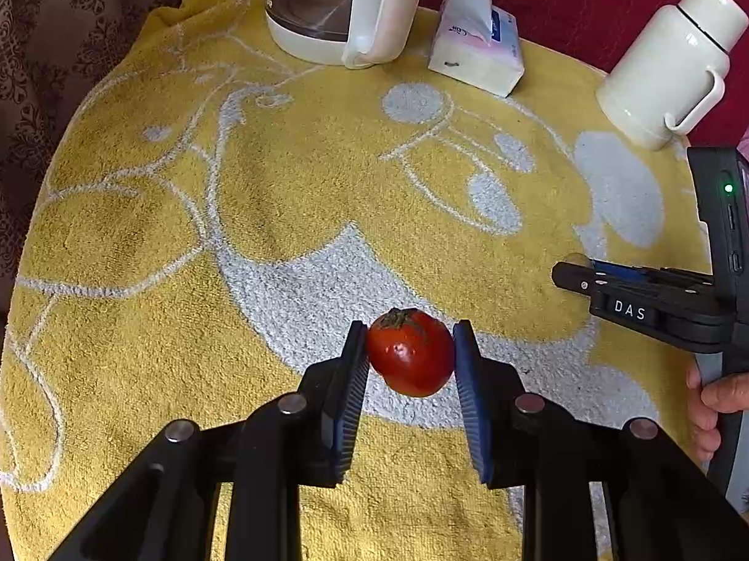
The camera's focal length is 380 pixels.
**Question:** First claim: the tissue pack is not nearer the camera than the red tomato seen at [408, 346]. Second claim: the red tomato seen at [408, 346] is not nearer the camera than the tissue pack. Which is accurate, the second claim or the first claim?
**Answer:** the first claim

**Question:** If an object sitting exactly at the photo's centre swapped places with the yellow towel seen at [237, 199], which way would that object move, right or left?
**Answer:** left

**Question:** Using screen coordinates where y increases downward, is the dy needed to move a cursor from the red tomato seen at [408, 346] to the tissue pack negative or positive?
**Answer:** negative

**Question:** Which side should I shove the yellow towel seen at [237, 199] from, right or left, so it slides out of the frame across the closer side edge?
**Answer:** right

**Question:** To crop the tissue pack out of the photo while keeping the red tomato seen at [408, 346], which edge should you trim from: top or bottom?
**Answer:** top

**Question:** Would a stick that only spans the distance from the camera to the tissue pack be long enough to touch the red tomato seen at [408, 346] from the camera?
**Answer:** yes

